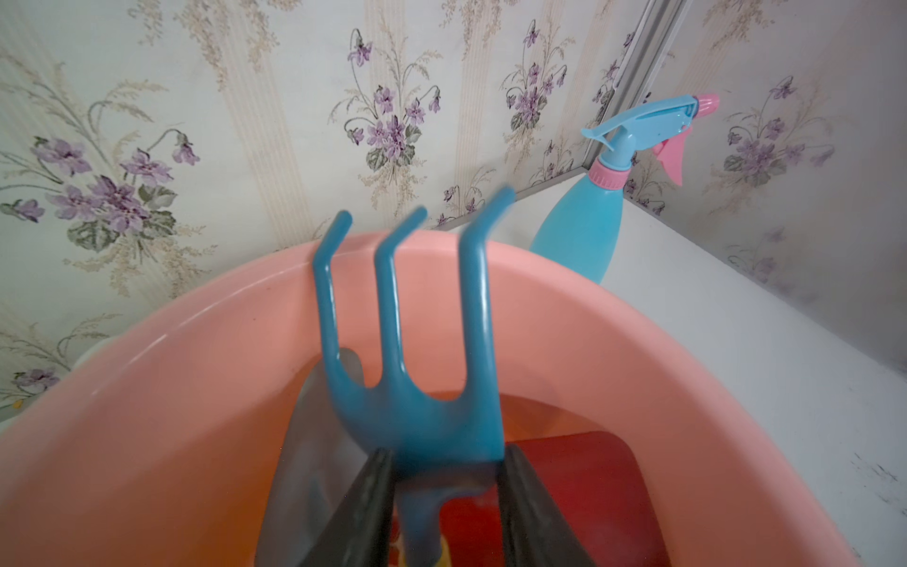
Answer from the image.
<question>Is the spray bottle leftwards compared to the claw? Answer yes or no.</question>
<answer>No</answer>
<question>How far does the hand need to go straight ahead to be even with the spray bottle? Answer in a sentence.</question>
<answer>The forward distance from the fingertips along the gripper's axis to the spray bottle is 22.7 cm.</answer>
